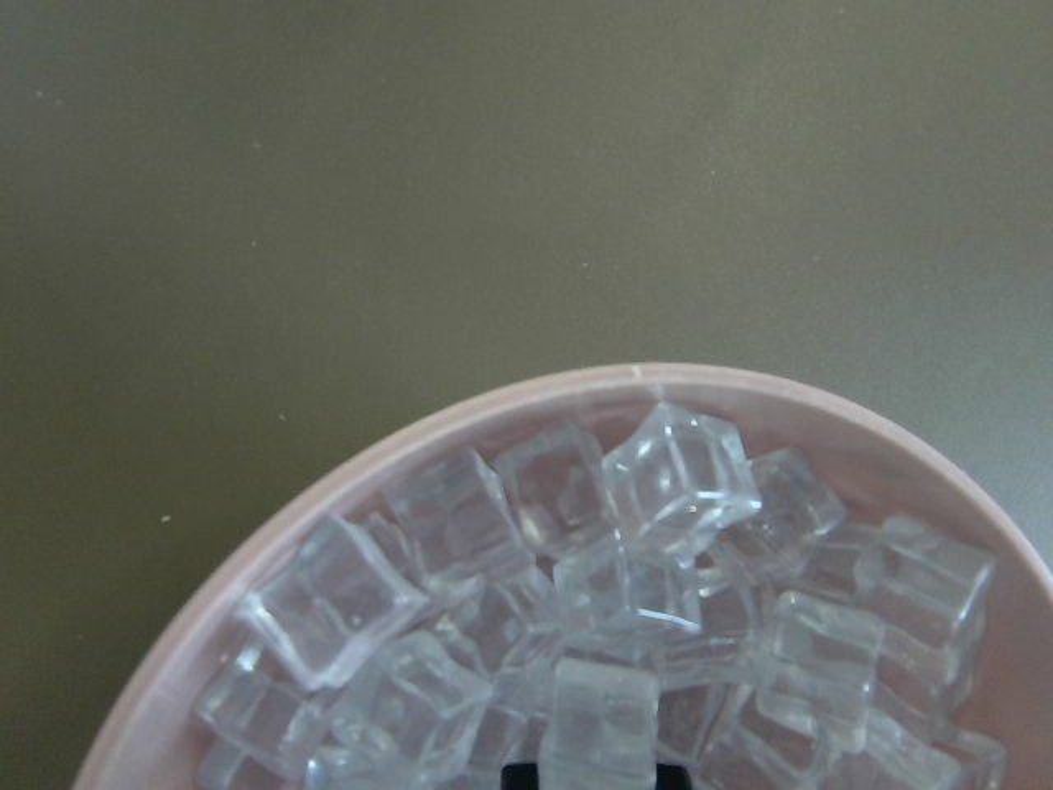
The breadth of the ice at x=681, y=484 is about 3.0 cm.
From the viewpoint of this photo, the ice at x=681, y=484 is 15.1 cm away.
